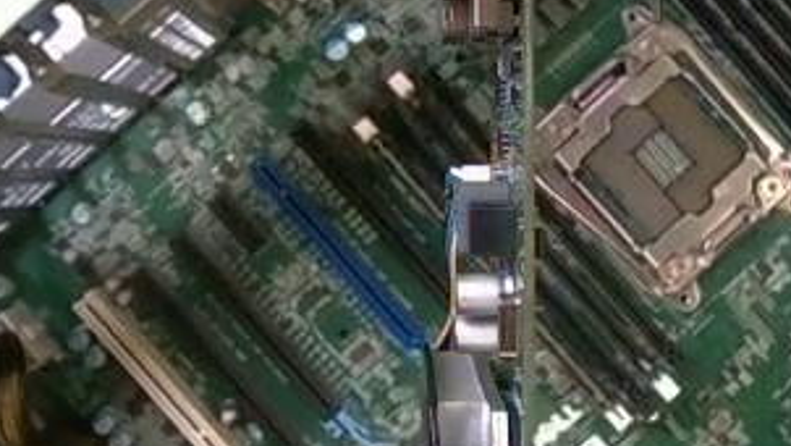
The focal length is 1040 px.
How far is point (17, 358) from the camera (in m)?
0.33
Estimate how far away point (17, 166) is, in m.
0.33
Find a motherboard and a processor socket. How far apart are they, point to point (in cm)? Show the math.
Motherboard: pixel (755, 318), depth: about 39.3 cm
Processor socket: pixel (661, 156), depth: about 39.0 cm
Difference across the image: about 7.2 cm
Depth difference = 39.3 - 39.0 = 0.3 cm
Distance = sqrt(difference across the image^2 + depth difference^2) = sqrt(7.2^2 + 0.3^2) = 7.2 cm
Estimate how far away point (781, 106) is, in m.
0.39
